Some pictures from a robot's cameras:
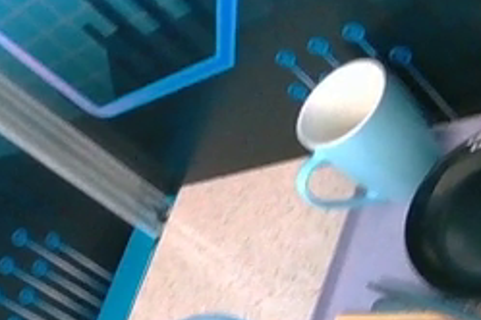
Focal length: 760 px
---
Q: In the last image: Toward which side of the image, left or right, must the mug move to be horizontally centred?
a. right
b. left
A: b
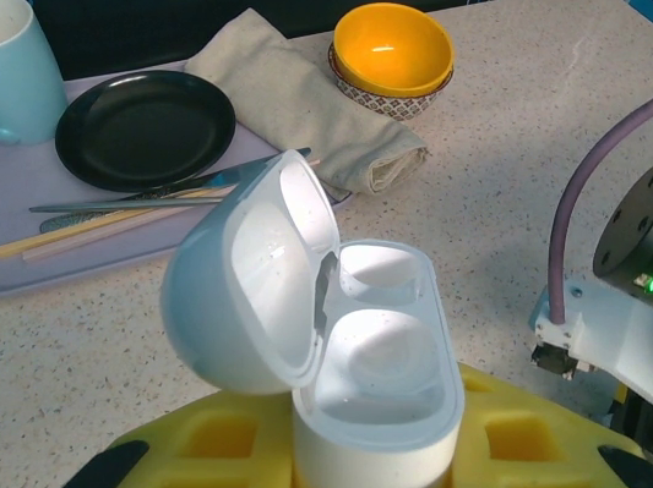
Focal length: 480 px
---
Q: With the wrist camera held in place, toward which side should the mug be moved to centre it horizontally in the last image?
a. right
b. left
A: a
